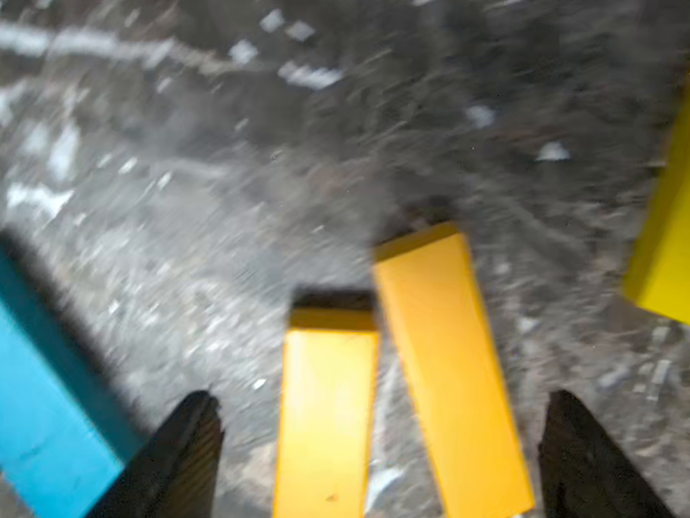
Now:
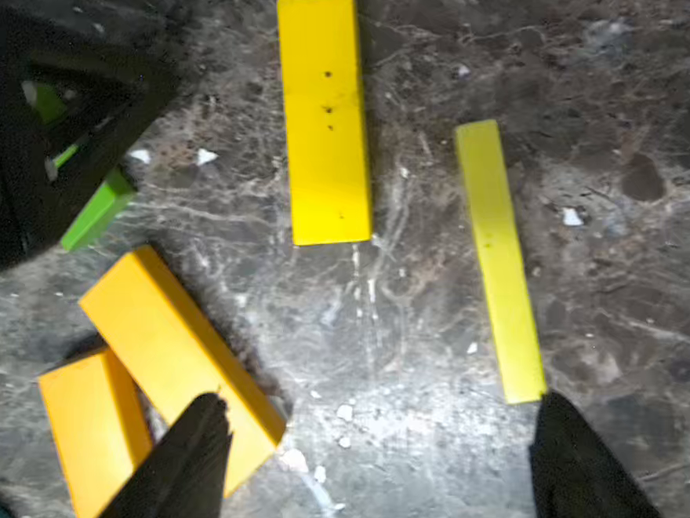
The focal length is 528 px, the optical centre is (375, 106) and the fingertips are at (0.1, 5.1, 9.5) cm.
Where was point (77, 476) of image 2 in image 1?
[289, 447]
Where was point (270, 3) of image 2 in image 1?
out of view
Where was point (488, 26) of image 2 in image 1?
out of view
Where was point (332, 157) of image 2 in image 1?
out of view
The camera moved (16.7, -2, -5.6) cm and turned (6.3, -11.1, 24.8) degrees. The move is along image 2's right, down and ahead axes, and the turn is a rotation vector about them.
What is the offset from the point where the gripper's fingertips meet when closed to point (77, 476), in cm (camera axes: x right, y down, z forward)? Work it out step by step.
In image 1: (289, 447)
Lens distortion: small
With the camera's turn undone = (289, 447) rotated by (-6.3, 11.1, -24.8) degrees = (565, 523)
Parallax in x = 565 - 77 = 488 px
Pixels from centre = 565 - 375 = 190 px
Depth = (focal length * move right - pixels from centre * move ahead) / parallax = (528 * 16.7 - 190 * (-5.6)) / 488 = (8817.6 - (-1064)) / 488 = 9881.6 / 488 = 20.2 cm
Right of the camera: about -11.4 cm
Down from the camera: about 13.2 cm
From the fingertips = (right, down, depth) - fingertips = (-11.4, 13.2, 20.2) - (0.1, 5.1, 9.5) = (-11.5, 8.1, 10.7) cm
Between the fingers? no
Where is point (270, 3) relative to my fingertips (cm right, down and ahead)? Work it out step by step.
In image 1: out of view, so can't triangulate
Depth: about 21.8 cm
Right of the camera: about -4.3 cm
Down from the camera: about -4.0 cm
From the fingertips = (right, down, depth) - fingertips = (-4.3, -4.0, 21.8) - (0.1, 5.1, 9.5) = (-4.4, -9.1, 12.3) cm
Between the fingers? no
